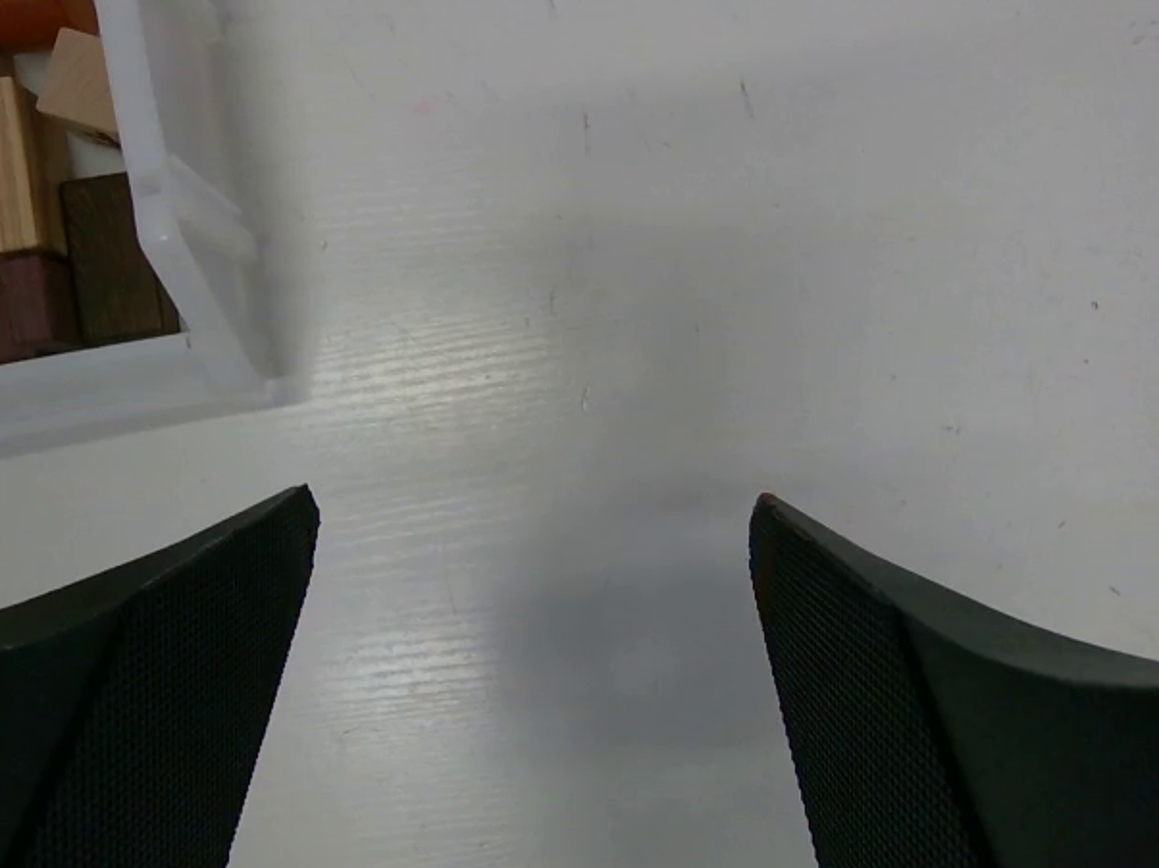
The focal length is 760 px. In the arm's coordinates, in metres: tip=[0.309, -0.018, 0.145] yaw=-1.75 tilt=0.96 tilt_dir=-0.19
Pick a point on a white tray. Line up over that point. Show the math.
White tray: at (205, 287)
Spot straight below the gripper: (537, 492)
Gap right in the picture ≈ -0.103 m
Gap up in the picture ≈ 0.064 m
Picture right, in the arm's axes = (cos(yaw), sin(yaw)) = (cos(-1.75), sin(-1.75)) = (-0.178, -0.984)
Picture up, in the arm's axes = (-sin(yaw), cos(yaw)) = (0.984, -0.178)
Move = gap right × picture right + gap up × picture up = -0.103 × (-0.178, -0.984) + 0.064 × (0.984, -0.178) = (0.081, 0.090) m
Goal = tip + move = (0.309, -0.018) + (0.081, 0.090) = (0.390, 0.072) m
Length of the move = √(0.081² + 0.090²) = 0.121 m
Already lined up (within 0.02 m)? 0.121 ≥ 0.02, so no
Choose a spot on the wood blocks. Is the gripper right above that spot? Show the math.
Wood blocks: at (31, 181)
Spot straight below the gripper: (537, 492)
Gap right in the picture ≈ -0.174 m
Gap up in the picture ≈ 0.105 m
Picture right, in the arm's axes = (cos(yaw), sin(yaw)) = (cos(-1.75), sin(-1.75)) = (-0.178, -0.984)
Picture up, in the arm's axes = (-sin(yaw), cos(yaw)) = (0.984, -0.178)
Move = gap right × picture right + gap up × picture up = -0.174 × (-0.178, -0.984) + 0.105 × (0.984, -0.178) = (0.134, 0.153) m
Goal = tip + move = (0.309, -0.018) + (0.134, 0.153) = (0.443, 0.135) m
Length of the move = √(0.134² + 0.153²) = 0.203 m
Lined up (within 0.02 m)? 0.203 ≥ 0.02, so no
